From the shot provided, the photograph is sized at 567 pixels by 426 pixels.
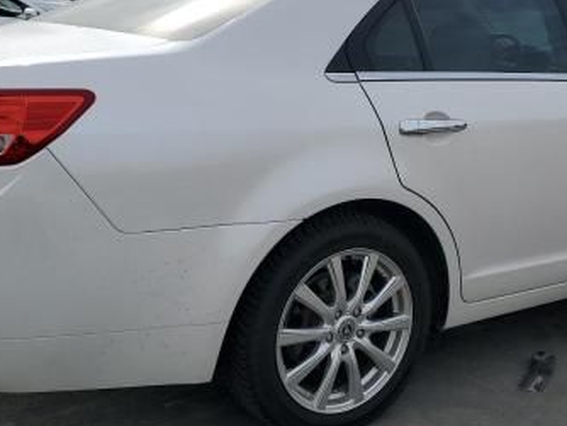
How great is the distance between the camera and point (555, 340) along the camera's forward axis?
388 centimetres

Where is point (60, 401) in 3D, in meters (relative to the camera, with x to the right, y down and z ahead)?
(-0.79, 0.67, 3.42)

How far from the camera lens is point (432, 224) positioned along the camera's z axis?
10.1ft

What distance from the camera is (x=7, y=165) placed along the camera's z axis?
2.46 metres

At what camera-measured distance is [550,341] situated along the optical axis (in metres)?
3.86

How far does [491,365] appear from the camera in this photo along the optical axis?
365 cm

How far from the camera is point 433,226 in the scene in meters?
3.09

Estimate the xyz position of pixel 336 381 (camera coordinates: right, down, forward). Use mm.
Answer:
(178, 554, 3103)

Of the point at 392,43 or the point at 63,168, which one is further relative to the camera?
the point at 392,43

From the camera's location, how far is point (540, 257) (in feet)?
11.2

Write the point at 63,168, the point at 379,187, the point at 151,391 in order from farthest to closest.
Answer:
the point at 151,391, the point at 379,187, the point at 63,168

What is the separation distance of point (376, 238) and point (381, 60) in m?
0.58

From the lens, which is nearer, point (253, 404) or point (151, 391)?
point (253, 404)

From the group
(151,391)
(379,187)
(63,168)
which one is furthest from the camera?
(151,391)

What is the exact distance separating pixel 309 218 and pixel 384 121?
0.40m

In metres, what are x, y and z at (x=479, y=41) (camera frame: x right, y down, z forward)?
(0.70, -0.61, 3.28)

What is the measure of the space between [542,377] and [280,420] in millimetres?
1144

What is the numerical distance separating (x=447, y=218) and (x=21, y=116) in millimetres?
1403

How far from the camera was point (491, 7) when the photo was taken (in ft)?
11.0

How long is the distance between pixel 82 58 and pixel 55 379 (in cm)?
89

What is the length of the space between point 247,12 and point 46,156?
80 cm

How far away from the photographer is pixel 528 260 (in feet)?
11.1
